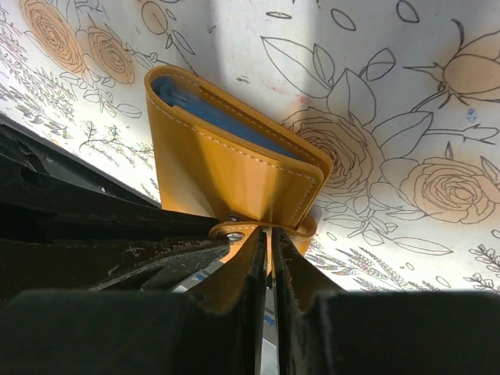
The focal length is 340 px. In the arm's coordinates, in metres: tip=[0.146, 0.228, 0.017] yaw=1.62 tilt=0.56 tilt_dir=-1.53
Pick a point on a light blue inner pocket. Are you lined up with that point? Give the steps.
Light blue inner pocket: at (201, 108)
Going straight down, the gripper lands at: (269, 232)
Gap right in the picture ~ -0.033 m
Gap up in the picture ~ 0.051 m
Picture right, in the arm's axes = (cos(yaw), sin(yaw)) = (cos(1.62), sin(1.62)) = (-0.049, 0.999)
Picture up, in the arm's axes = (-sin(yaw), cos(yaw)) = (-0.999, -0.049)
Move = gap right * picture right + gap up * picture up = -0.033 * (-0.049, 0.999) + 0.051 * (-0.999, -0.049) = (-0.049, -0.035) m
New position = tip + move = (0.146, 0.228) + (-0.049, -0.035) = (0.097, 0.193) m
Length of the move = sqrt((-0.049)**2 + (-0.035)**2) = 0.060 m
Lined up (within 0.02 m)? 0.060 >= 0.02, so no
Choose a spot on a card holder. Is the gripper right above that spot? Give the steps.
Card holder: at (234, 176)
Going straight down, the gripper lands at: (269, 232)
Gap right in the picture ~ -0.014 m
Gap up in the picture ~ 0.031 m
Picture right, in the arm's axes = (cos(yaw), sin(yaw)) = (cos(1.62), sin(1.62)) = (-0.049, 0.999)
Picture up, in the arm's axes = (-sin(yaw), cos(yaw)) = (-0.999, -0.049)
Move = gap right * picture right + gap up * picture up = -0.014 * (-0.049, 0.999) + 0.031 * (-0.999, -0.049) = (-0.030, -0.016) m
New position = tip + move = (0.146, 0.228) + (-0.030, -0.016) = (0.116, 0.212) m
Length of the move = sqrt((-0.030)**2 + (-0.016)**2) = 0.034 m
Lined up (within 0.02 m)? 0.034 >= 0.02, so no
